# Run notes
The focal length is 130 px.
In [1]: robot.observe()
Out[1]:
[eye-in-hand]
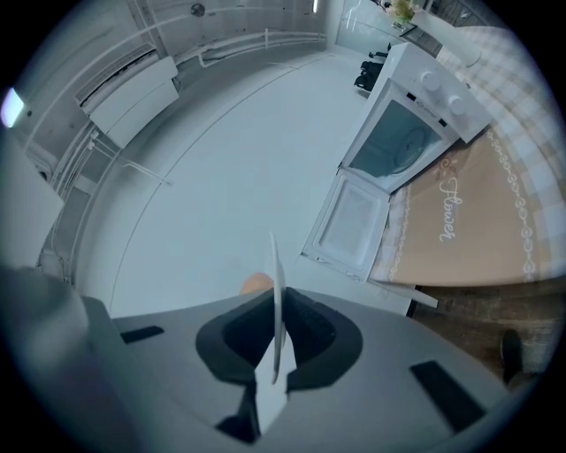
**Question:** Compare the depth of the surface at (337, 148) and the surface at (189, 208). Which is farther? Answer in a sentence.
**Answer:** The surface at (337, 148) sits farther back.

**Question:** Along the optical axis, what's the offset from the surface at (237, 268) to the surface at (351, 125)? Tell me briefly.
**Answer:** 34.0 cm more distance.

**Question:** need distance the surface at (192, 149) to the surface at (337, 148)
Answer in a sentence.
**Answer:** That's roughly 119.1 cm.

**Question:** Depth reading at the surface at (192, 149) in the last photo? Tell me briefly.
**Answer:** Depth: 91.5 cm.

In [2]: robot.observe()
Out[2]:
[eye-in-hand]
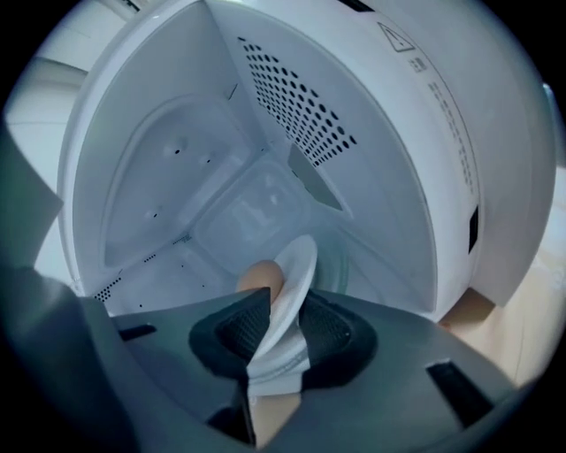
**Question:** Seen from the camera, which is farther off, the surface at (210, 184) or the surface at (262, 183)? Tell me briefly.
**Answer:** the surface at (262, 183)

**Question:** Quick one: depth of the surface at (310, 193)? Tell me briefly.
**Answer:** Approximately 19.3 cm.

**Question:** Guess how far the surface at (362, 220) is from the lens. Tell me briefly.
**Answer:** Estimated at 8.5 cm.

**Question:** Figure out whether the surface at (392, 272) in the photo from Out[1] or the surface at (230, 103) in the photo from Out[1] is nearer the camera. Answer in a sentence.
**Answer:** The surface at (392, 272) in the photo from Out[1] is in front.

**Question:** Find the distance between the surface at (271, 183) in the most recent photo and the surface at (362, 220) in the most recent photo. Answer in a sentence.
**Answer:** It's about 22.1 cm.

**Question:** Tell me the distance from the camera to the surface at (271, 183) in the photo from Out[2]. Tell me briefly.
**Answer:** Depth: 27.5 cm.

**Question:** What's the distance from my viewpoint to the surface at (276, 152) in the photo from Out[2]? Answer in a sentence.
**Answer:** It's about 20.5 cm away.

